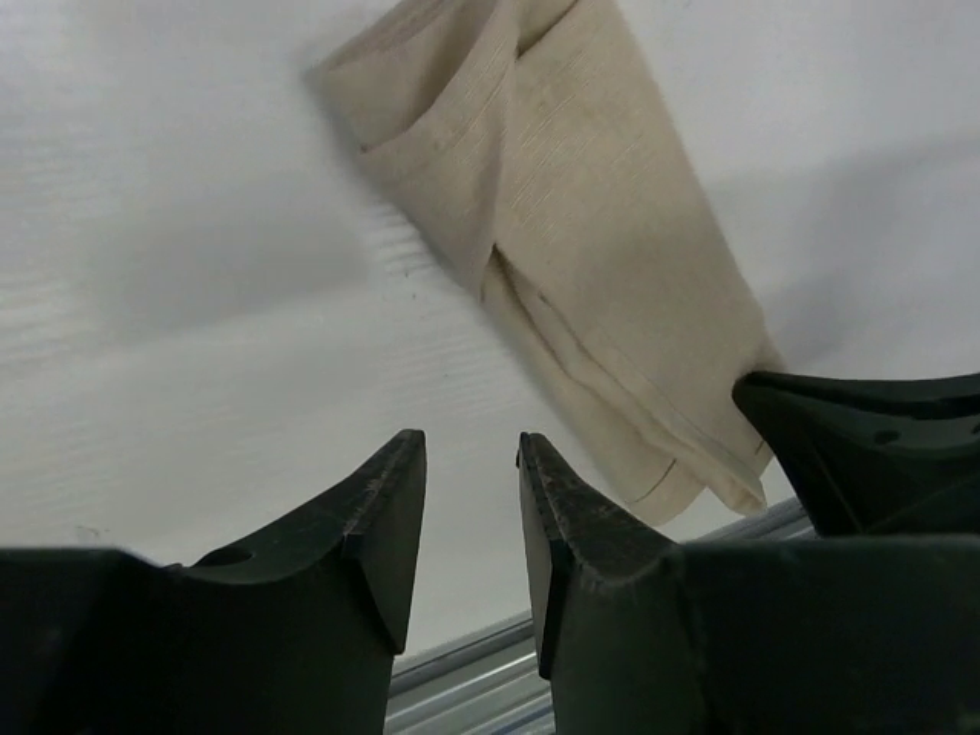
(1) How far from the tips of my gripper is the cloth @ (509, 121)? No need to be exact. Tell me briefly.
Solution: Something like 0.10m.
